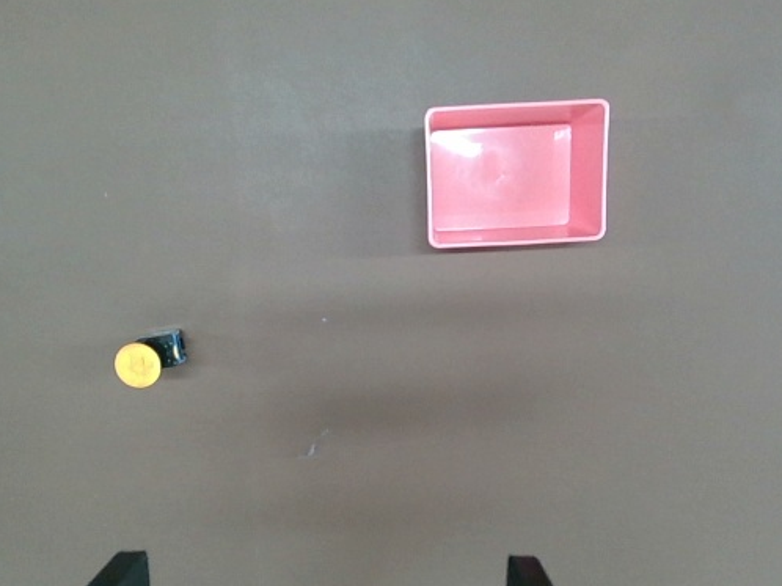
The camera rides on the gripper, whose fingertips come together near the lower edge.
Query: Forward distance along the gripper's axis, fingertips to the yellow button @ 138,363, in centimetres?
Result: Something like 35.4cm.
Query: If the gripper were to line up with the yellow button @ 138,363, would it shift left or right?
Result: Looks like left.
